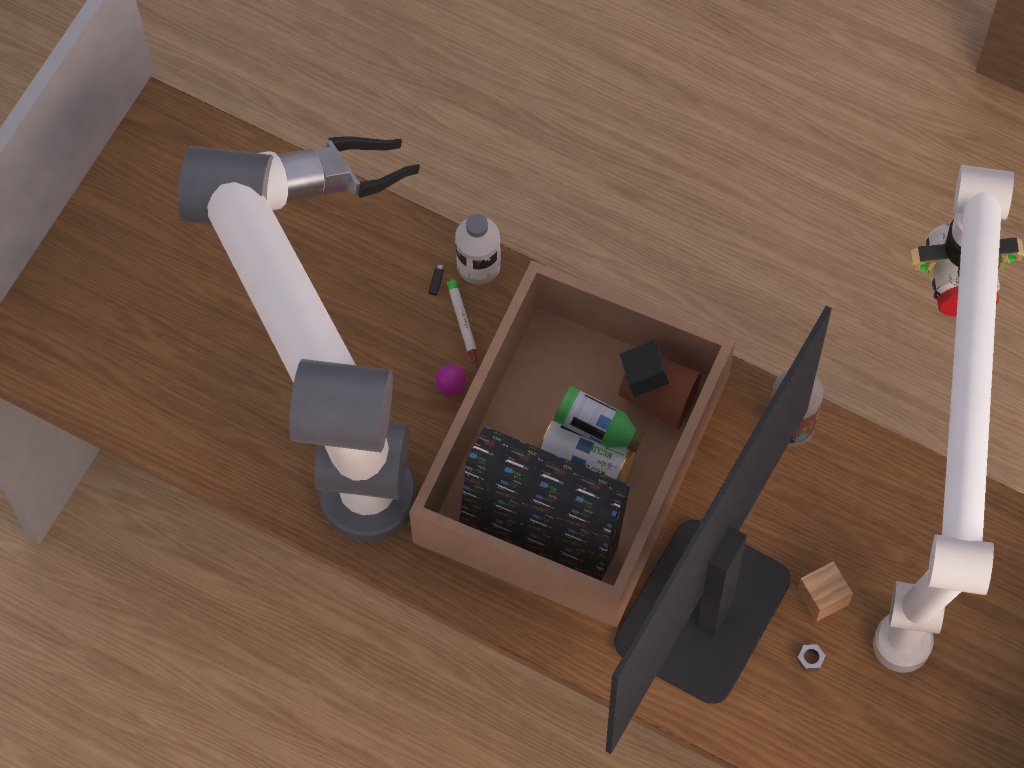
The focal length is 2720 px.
Q1. Is the separation between the monitor seen at (x=708, y=577) and the camera under 6 feet? Return a boolean.
A1. False

Q2. does the box seen at (x=644, y=368) exceed 8.9 feet in distance from the camera
Return a boolean.
A2. True

Q3. Give the depth of the marker seen at (x=462, y=320) relative to the camera. (in feet) Digits only.
A3. 12.5

Q4. Is the surface at (x=307, y=411) or the surface at (x=643, y=734) the nearer one?
A4. surface at (x=307, y=411)

Q5. If I'm looking through this camera, how far away is the surface at (x=344, y=443), in feet? Digits only.
A5. 10.7

Q6. Less than 31 feet between the lens and the plug seen at (x=436, y=280)? Return a boolean.
A6. True

Q7. Say the depth of the surface at (x=810, y=633). (in feet) Digits only.
A7. 11.9

Q8. Find the distance between the surface at (x=590, y=424) and the camera. (in feet) Digits only.
A8. 11.9

